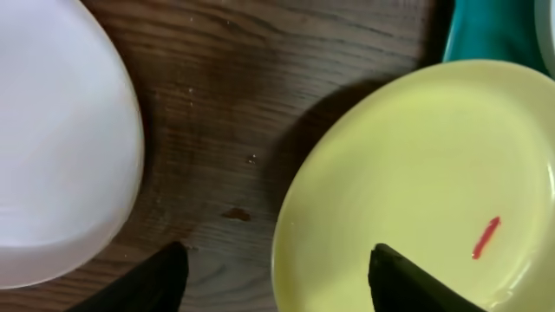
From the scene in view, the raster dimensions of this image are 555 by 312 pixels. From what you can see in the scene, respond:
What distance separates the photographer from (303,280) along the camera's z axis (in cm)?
16.2

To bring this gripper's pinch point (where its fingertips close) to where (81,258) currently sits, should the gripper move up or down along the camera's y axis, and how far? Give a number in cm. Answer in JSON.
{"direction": "down", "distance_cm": 3.0}

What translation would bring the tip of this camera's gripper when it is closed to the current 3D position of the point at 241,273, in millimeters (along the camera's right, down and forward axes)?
(-24, 45, 94)

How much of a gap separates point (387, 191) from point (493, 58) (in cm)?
9.2

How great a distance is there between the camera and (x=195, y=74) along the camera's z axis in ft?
0.526

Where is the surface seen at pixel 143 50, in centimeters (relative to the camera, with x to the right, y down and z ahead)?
(-7.6, -6.0, 15.7)

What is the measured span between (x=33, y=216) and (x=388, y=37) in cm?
24.0

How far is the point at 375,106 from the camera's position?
140mm

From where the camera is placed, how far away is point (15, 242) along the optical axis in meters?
0.181

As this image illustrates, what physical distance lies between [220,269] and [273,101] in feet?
0.383

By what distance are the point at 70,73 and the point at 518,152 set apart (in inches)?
9.87

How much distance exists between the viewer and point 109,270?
0.189 meters

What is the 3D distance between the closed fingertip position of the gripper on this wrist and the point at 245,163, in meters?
0.085

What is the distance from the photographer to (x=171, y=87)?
0.162 meters

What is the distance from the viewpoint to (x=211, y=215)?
18.0cm

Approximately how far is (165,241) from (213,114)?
90 mm

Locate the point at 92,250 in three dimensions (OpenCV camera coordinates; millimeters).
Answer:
(-114, 58, 172)

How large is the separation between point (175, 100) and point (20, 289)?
0.172m

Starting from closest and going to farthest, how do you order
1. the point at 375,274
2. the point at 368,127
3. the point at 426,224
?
the point at 375,274 → the point at 368,127 → the point at 426,224

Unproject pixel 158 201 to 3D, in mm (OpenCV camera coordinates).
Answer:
(-76, 28, 178)

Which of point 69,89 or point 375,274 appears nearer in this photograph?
point 375,274

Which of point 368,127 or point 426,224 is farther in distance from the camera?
point 426,224

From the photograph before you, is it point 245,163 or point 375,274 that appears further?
point 245,163

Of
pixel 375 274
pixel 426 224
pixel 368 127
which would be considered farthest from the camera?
pixel 426 224

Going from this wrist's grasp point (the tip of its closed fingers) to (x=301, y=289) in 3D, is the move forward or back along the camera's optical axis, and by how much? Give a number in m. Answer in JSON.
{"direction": "forward", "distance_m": 0.066}

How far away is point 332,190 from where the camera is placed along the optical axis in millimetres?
155

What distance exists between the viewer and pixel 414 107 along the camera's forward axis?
14.4cm
